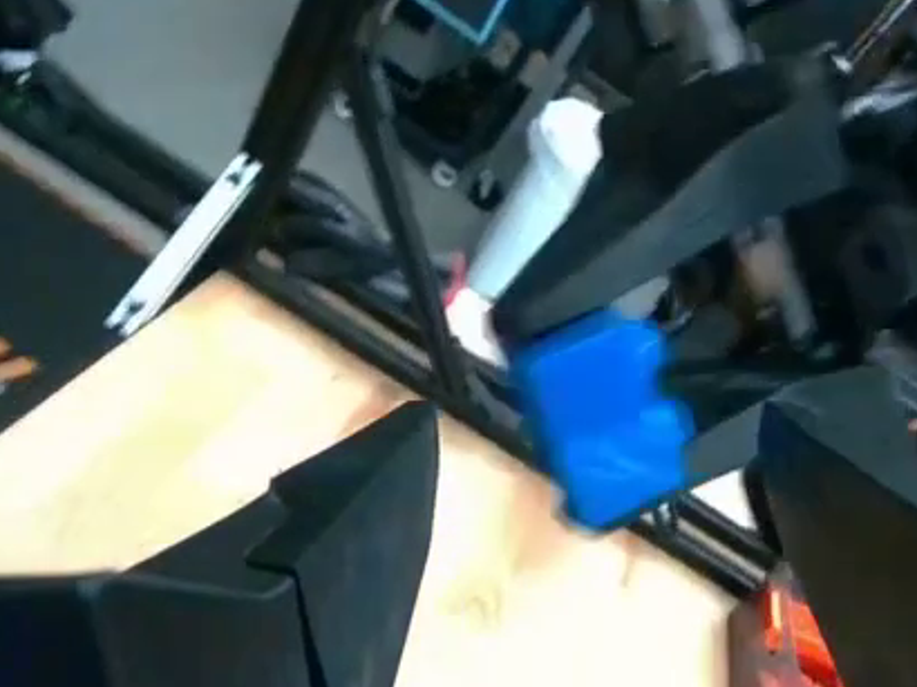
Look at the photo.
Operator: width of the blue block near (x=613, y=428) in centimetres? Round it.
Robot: 2 cm
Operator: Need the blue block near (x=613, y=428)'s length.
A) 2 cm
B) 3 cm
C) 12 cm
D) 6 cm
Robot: B) 3 cm
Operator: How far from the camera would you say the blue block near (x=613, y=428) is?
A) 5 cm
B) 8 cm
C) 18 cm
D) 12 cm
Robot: D) 12 cm
